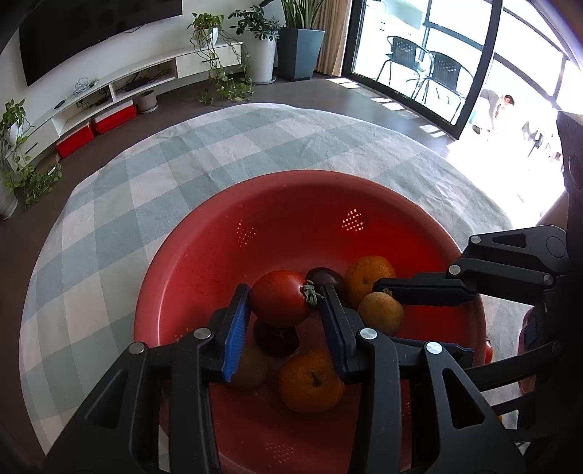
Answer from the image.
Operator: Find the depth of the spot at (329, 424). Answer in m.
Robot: Around 0.098 meters
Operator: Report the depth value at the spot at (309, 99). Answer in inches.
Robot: Around 59.1 inches
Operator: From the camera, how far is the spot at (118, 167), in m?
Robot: Around 0.235 meters
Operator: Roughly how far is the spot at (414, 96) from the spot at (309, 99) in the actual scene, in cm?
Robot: Around 125.2 centimeters
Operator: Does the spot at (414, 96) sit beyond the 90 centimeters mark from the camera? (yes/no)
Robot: Yes
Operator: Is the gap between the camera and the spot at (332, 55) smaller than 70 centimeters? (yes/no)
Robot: No
